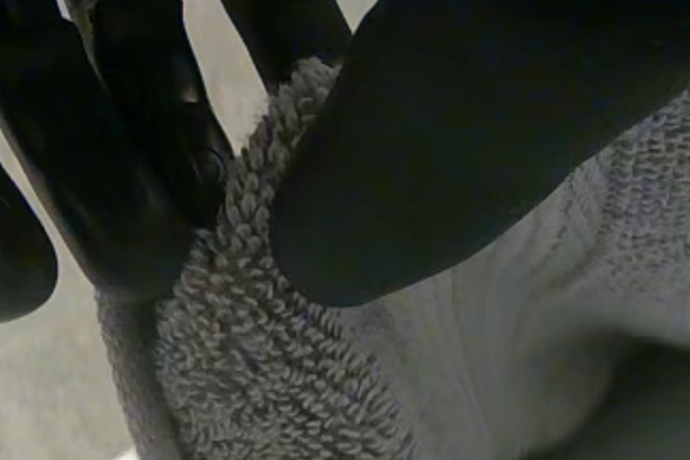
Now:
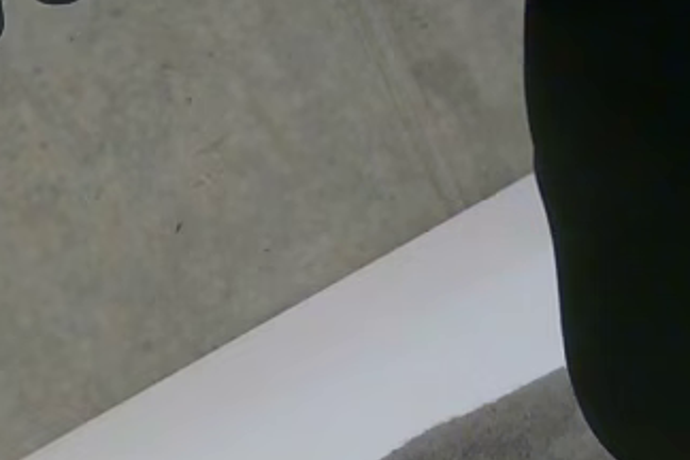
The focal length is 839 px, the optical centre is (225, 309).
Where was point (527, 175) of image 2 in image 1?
hidden
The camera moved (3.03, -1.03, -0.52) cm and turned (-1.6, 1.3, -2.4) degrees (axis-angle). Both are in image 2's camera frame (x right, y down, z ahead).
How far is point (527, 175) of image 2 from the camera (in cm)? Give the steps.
Same point in image 1: hidden, so can't triangulate
Depth: about 68.5 cm
